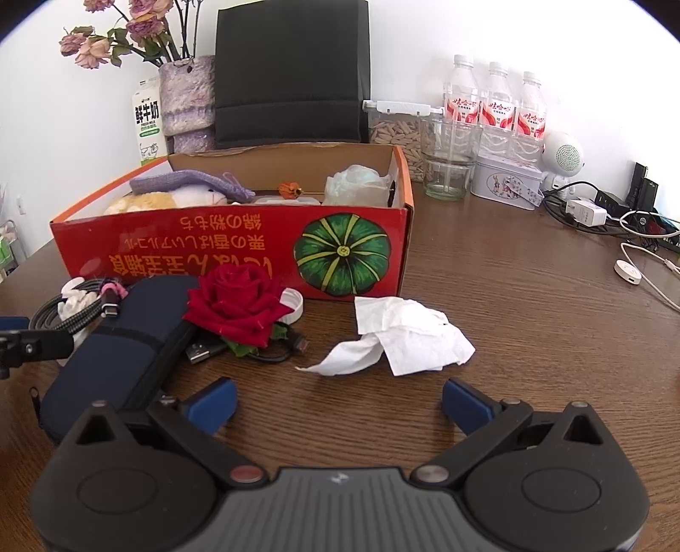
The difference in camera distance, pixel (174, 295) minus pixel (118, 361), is 4.4 cm.
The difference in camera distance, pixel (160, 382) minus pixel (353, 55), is -19.8 cm.
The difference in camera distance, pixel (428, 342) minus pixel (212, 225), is -3.1 cm.
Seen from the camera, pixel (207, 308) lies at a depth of 16.5 cm.
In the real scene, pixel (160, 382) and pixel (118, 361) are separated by 2.6 cm, point to point.
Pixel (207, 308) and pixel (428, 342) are 12.0 cm apart.
